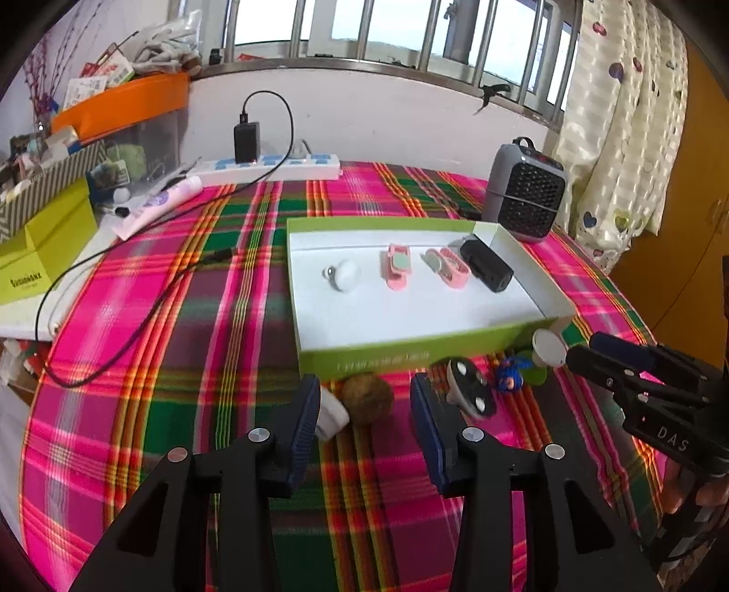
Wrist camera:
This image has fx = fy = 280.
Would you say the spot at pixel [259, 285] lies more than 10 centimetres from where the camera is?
Yes.
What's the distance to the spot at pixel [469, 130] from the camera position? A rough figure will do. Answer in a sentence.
Seen from the camera, the spot at pixel [469, 130] lies at a depth of 54 centimetres.
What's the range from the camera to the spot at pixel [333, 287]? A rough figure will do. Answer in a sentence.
The depth of the spot at pixel [333, 287] is 23 centimetres.
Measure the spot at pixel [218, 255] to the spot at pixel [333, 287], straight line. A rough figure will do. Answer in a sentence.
The direct distance between the spot at pixel [218, 255] and the spot at pixel [333, 287] works out to 12 centimetres.
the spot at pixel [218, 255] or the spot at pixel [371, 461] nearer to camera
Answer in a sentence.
Comparing how far the spot at pixel [218, 255] and the spot at pixel [371, 461] are from the camera, the nearer is the spot at pixel [371, 461].
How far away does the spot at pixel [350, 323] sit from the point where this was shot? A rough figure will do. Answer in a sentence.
The camera sees the spot at pixel [350, 323] at a depth of 20 centimetres.
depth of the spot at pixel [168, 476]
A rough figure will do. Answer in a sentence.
From the viewpoint of this photo, the spot at pixel [168, 476] is 5 centimetres away.
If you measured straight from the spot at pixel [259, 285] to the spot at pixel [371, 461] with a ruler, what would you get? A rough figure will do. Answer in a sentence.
The spot at pixel [371, 461] lies at a distance from the spot at pixel [259, 285] of about 16 centimetres.
